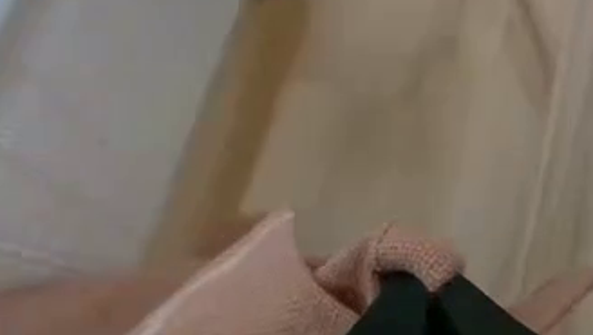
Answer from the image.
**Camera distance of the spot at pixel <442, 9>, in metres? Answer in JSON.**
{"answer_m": 0.433}

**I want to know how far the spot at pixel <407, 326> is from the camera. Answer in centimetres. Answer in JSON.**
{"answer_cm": 7.8}

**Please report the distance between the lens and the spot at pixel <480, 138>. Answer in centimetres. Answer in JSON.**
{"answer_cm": 39.3}

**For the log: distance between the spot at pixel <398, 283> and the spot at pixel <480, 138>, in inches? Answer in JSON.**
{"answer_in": 12.5}

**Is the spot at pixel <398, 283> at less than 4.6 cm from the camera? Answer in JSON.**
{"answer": false}

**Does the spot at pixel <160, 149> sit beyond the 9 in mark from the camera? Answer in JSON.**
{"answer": true}

